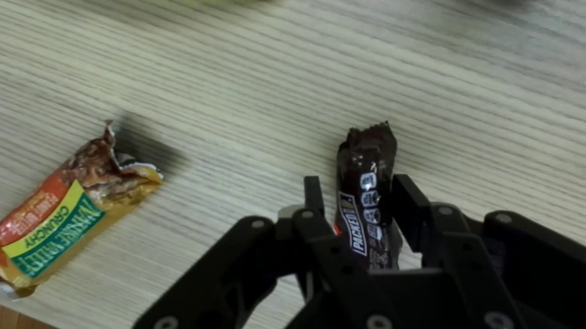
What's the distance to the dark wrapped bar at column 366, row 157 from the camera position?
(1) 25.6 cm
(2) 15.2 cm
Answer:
(2) 15.2 cm
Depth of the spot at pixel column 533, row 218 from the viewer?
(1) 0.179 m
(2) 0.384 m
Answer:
(1) 0.179 m
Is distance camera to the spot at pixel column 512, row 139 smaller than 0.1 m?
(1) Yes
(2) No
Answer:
(2) No
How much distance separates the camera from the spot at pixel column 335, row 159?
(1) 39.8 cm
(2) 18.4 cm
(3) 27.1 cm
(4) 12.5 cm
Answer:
(2) 18.4 cm
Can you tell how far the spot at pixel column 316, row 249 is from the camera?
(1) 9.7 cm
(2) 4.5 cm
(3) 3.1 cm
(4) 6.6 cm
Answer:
(1) 9.7 cm
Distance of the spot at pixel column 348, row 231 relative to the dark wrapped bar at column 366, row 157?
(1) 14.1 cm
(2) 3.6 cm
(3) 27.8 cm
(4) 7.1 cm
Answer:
(2) 3.6 cm
